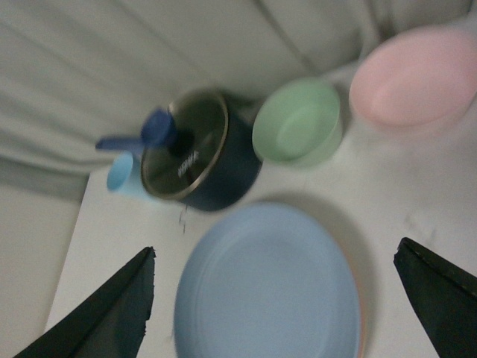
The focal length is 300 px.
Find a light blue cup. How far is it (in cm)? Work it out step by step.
Pixel: (123, 180)
Endpoints: (129, 196), (138, 159)
Size in pixels = √((138 − 129)² + (196 − 159)²) = 38 px
Real size ≈ 5.8 cm
Depth = focal length × real size ÷ size in pixels = 300 × 5.8 ÷ 38 = 45.8 cm
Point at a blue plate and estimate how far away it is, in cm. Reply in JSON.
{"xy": [267, 289], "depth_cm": 34.0}
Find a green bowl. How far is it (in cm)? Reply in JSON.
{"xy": [297, 127], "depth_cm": 39.1}
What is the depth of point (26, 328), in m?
0.609
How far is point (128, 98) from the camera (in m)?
0.431
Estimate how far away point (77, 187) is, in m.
0.711
